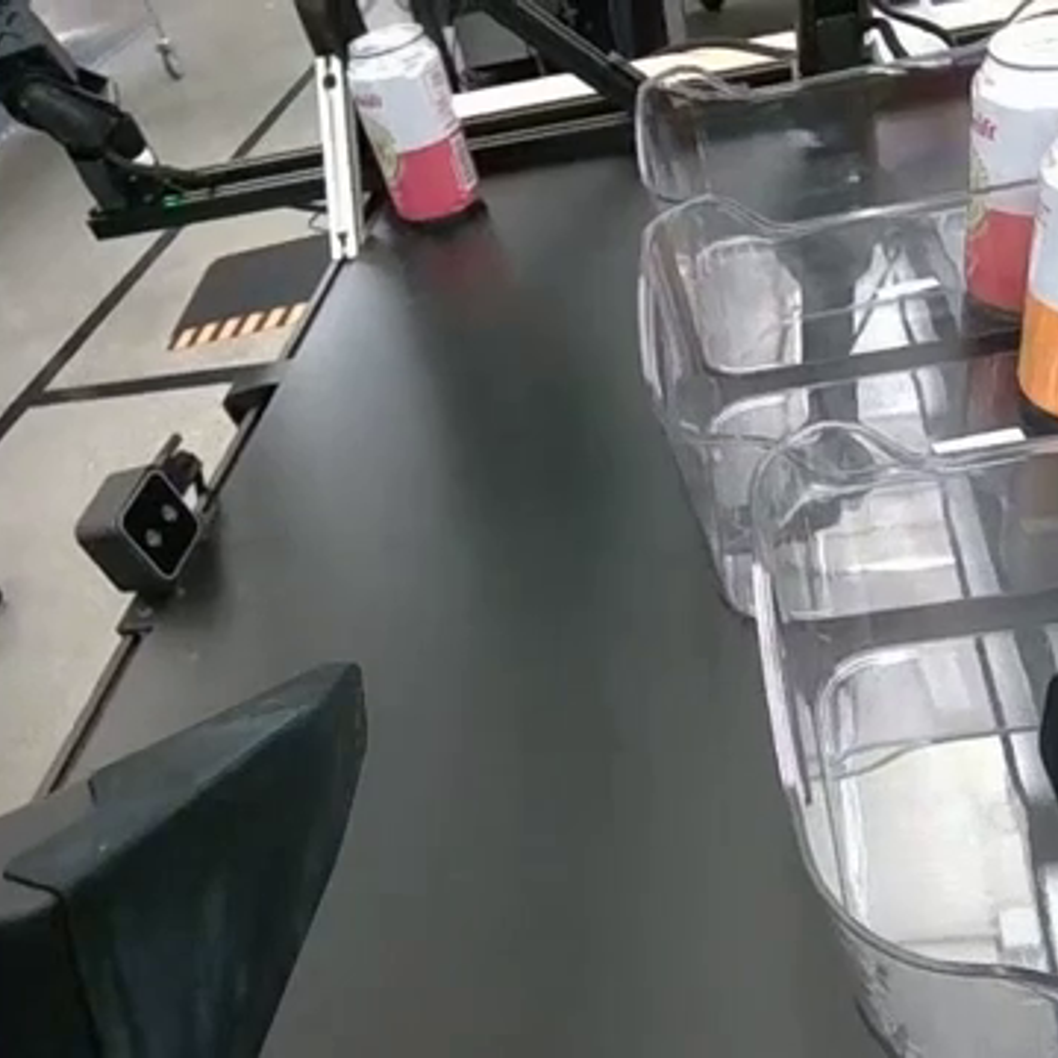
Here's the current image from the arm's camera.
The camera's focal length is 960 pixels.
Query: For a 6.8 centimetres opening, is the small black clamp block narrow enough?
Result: Yes.
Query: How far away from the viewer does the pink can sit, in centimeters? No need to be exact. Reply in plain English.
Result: I'd say 66 centimetres.
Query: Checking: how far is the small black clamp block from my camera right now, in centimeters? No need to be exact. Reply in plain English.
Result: About 45 centimetres from the camera.
